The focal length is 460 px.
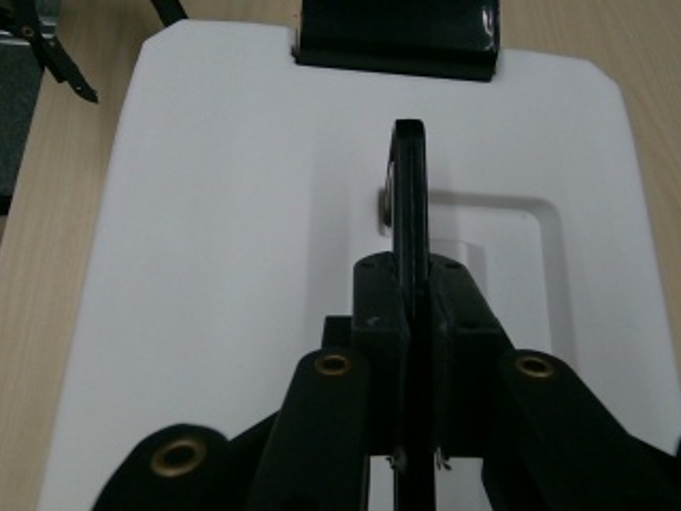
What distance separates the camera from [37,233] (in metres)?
0.316

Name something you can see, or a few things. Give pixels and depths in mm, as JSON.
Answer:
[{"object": "handle", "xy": [409, 192], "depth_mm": 102}]

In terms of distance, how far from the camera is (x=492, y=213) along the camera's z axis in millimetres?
147

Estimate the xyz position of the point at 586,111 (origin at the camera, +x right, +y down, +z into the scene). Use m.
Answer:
(0.088, -0.051, 0.160)

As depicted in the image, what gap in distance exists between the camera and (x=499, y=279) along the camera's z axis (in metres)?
0.137

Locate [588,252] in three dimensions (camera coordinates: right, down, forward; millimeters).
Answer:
(75, -1, 136)

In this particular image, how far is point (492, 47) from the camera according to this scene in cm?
15.0

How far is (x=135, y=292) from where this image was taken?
114 mm

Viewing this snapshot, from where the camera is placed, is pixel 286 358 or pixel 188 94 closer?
pixel 286 358

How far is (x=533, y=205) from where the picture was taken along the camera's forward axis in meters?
0.145

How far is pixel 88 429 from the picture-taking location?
9.8cm

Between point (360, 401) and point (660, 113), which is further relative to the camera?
point (660, 113)

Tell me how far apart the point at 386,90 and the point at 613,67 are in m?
0.370

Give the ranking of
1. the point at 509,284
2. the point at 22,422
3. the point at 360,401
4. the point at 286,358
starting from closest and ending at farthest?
the point at 360,401, the point at 286,358, the point at 509,284, the point at 22,422

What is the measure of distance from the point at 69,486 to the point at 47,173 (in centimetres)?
30.1

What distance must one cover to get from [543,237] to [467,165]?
3.3cm

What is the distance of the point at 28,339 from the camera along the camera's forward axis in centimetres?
29.2

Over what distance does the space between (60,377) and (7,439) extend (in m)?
0.041
